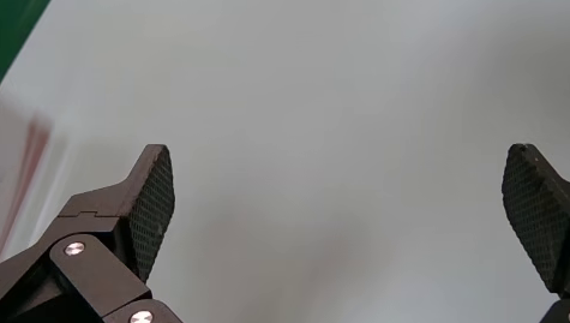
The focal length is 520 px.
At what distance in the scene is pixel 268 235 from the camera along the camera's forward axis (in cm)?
41.8

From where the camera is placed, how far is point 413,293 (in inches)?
16.19

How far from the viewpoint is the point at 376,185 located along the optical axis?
0.432 metres

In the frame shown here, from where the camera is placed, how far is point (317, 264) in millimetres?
415

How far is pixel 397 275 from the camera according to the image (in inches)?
16.29

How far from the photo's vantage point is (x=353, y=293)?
410mm

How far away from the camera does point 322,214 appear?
0.424 meters

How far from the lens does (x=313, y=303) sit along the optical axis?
1.340 ft
